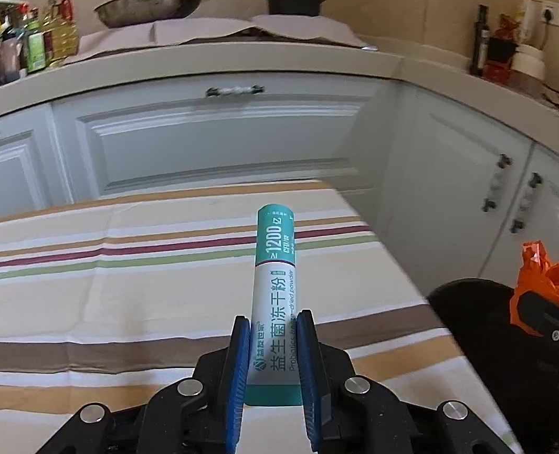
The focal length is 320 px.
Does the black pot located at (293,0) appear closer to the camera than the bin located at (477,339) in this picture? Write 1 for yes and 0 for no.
0
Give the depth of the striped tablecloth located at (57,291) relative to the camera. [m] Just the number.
0.247
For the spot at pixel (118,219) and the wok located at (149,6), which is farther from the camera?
wok located at (149,6)
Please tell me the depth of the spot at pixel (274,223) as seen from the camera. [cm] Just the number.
14.4
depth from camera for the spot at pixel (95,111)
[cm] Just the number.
55.0
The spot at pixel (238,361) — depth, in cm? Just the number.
8.8
